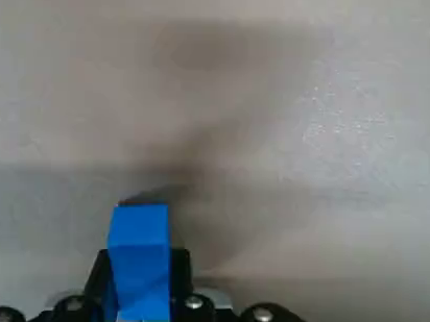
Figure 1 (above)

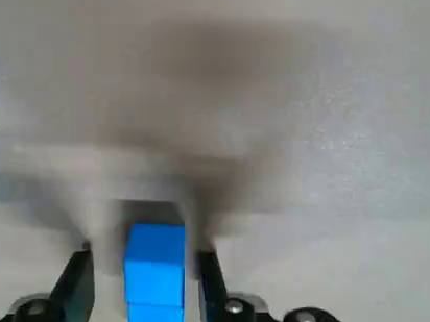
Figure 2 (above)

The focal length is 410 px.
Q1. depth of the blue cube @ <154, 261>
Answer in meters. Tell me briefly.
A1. Maybe 0.128 metres.

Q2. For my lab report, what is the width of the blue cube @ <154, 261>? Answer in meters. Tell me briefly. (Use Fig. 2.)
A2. Close to 0.019 metres.

